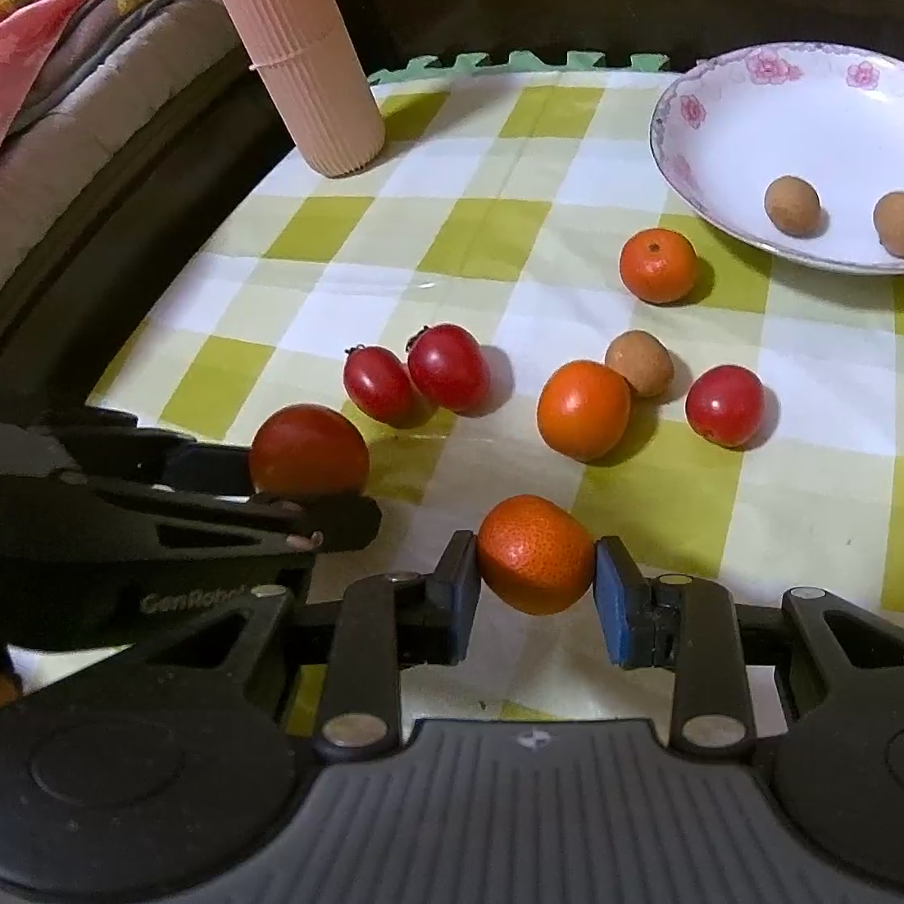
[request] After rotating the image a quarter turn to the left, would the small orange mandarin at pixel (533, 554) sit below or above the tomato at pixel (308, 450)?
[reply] Above
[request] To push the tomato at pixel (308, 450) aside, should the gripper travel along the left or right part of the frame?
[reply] Left
